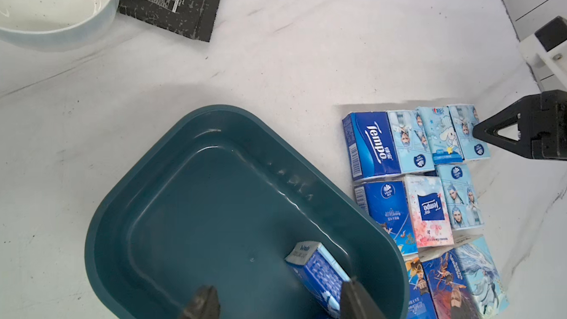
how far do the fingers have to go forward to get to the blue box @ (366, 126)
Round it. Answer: 23 cm.
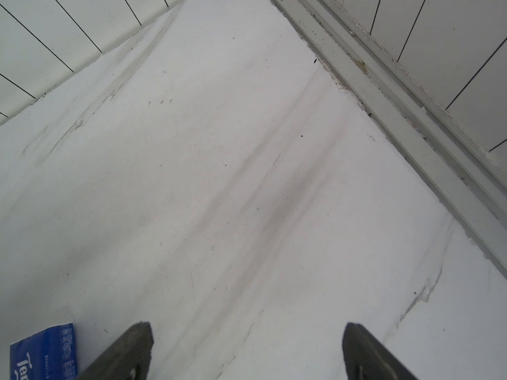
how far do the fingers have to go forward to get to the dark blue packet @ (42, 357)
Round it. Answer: 7 cm.
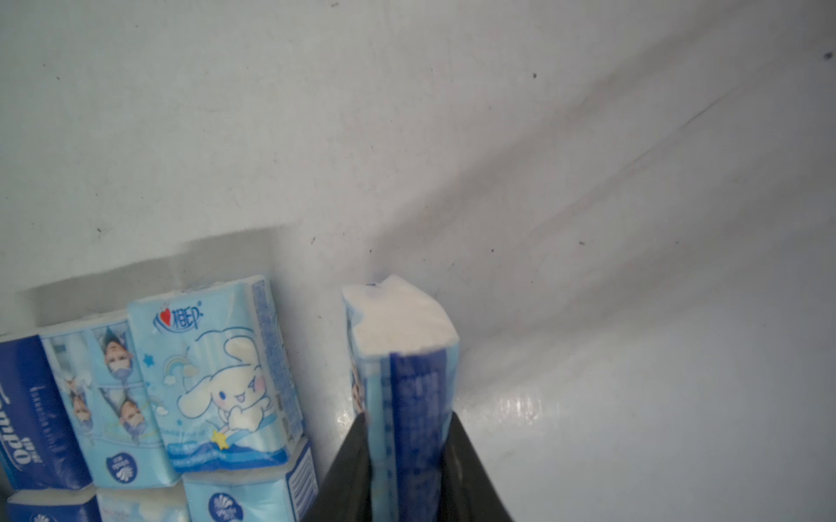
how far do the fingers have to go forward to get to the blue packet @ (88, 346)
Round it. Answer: 3 cm.
